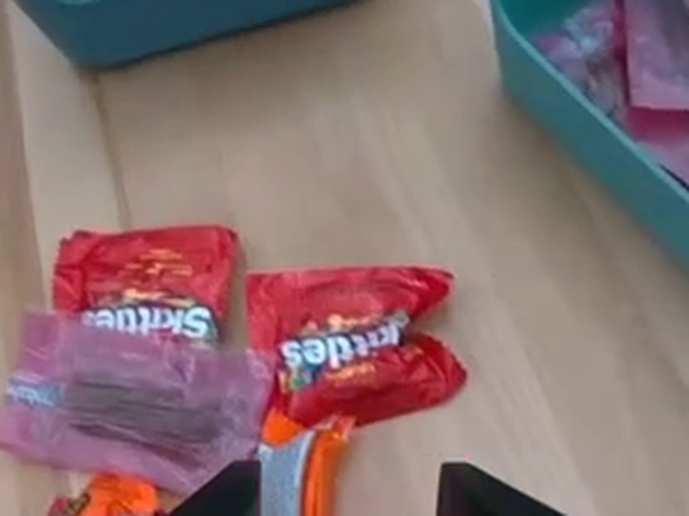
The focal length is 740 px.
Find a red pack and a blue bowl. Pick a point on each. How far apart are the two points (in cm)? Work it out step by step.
Red pack: pixel (368, 372), depth ≈ 27.8 cm
Blue bowl: pixel (113, 17), depth ≈ 34.8 cm
Gap in the image plane ≈ 20.1 cm
Depth gap = 34.8 - 27.8 = 7.0 cm
Distance = sqrt(gap in the image plane^2 + depth gap^2) = sqrt(20.1^2 + 7.0^2) = 21.3 cm
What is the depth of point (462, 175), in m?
0.321
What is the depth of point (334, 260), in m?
0.317
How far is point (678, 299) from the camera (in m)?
0.280
